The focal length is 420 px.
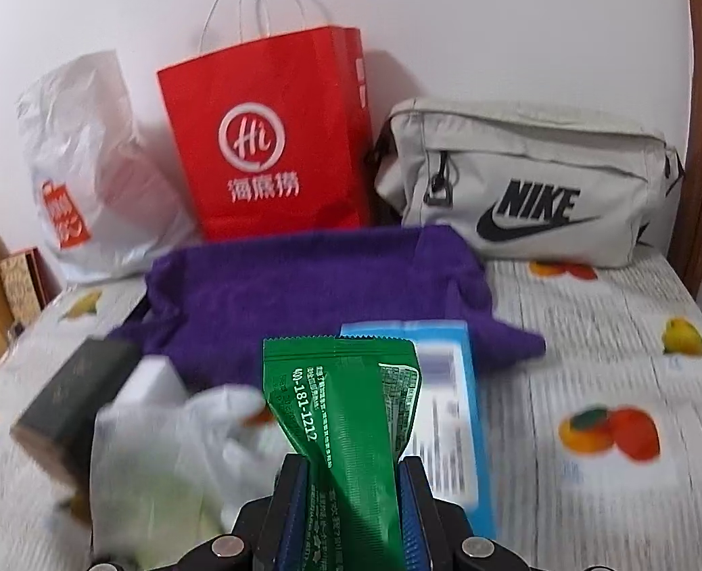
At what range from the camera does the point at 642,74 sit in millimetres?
427

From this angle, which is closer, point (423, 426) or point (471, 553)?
point (471, 553)

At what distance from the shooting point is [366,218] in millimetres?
517

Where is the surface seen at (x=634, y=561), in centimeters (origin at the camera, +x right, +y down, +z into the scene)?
(17.1, 15.3, 16.3)

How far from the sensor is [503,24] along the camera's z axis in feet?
1.47

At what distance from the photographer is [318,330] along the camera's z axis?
380mm

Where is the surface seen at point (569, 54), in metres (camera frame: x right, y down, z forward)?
(0.285, -0.328, 0.446)

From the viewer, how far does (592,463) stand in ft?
0.75

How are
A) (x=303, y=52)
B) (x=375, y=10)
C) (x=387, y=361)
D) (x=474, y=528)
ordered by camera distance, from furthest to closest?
1. (x=375, y=10)
2. (x=303, y=52)
3. (x=474, y=528)
4. (x=387, y=361)

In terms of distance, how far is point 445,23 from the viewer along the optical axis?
46.3 cm

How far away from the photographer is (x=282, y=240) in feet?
1.61

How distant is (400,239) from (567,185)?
7.82 inches

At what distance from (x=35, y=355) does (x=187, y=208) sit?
0.30 metres

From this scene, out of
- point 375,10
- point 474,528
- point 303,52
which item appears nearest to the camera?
point 474,528

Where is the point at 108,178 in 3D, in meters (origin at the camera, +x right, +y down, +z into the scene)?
(-0.304, -0.149, 0.456)

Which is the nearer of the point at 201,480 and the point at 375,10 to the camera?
the point at 201,480

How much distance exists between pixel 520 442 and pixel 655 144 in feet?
1.29

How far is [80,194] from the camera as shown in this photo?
44.6cm

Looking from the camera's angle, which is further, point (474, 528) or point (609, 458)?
point (609, 458)

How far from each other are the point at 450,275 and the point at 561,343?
0.388 ft

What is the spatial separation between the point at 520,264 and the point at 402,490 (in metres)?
0.41

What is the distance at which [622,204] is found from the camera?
1.289 feet

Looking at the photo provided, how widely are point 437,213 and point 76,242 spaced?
18.69 inches
